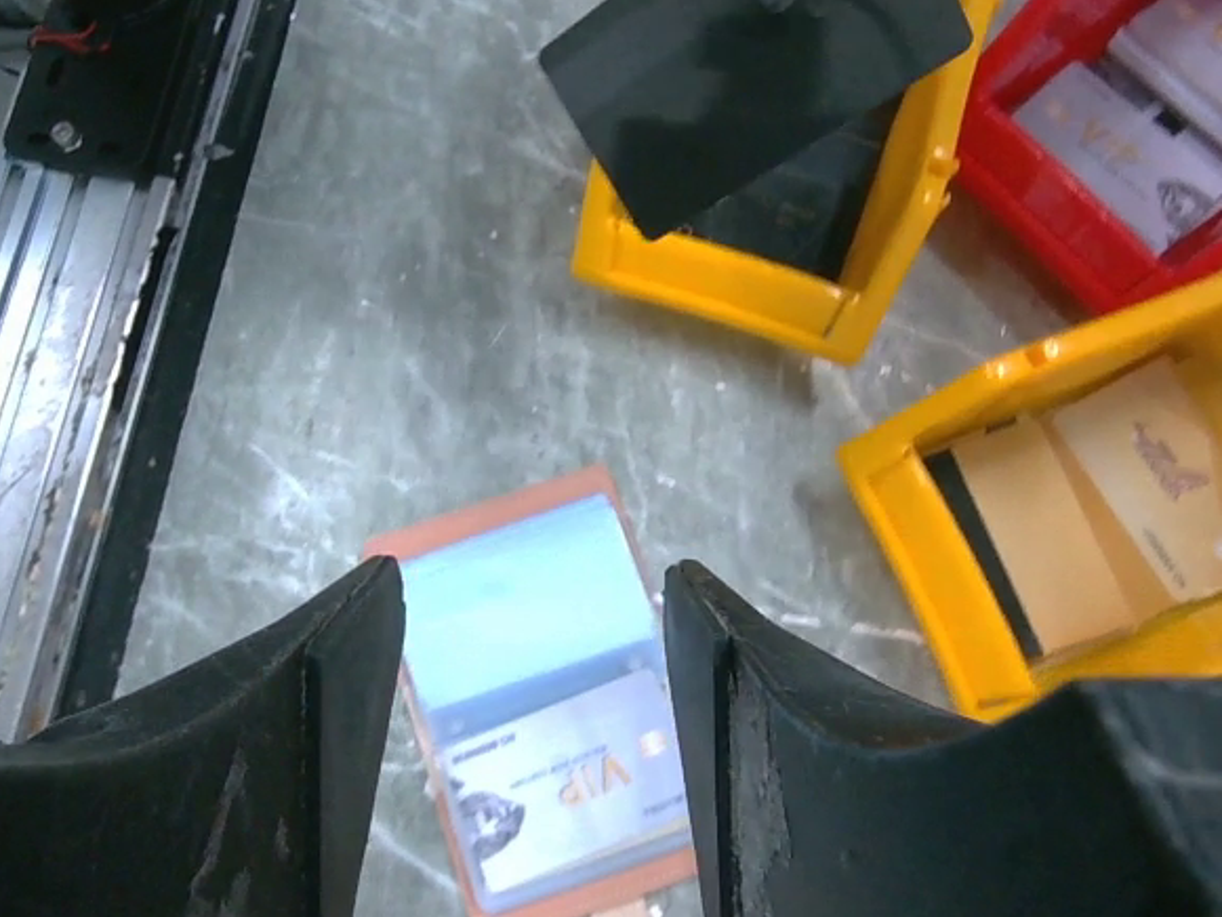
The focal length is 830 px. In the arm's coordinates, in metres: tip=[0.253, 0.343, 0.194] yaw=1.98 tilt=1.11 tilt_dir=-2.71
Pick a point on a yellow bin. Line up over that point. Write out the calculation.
Yellow bin: at (724, 284)
Where the gripper would land: (571, 620)
Offset right in the picture: about 0.059 m
Offset up in the picture: about 0.126 m
Picture right, in the arm's axes = (cos(yaw), sin(yaw)) = (cos(1.98), sin(1.98)) = (-0.398, 0.917)
Picture up, in the arm's axes = (-sin(yaw), cos(yaw)) = (-0.917, -0.398)
Move = offset right * picture right + offset up * picture up = 0.059 * (-0.398, 0.917) + 0.126 * (-0.917, -0.398) = (-0.139, 0.004) m
Goal = tip + move = (0.253, 0.343) + (-0.139, 0.004) = (0.114, 0.347) m
Length of the move = sqrt((-0.139)^2 + 0.004^2) = 0.139 m
Lined up to begin with (within 0.02 m)? 0.139 >= 0.02, so no
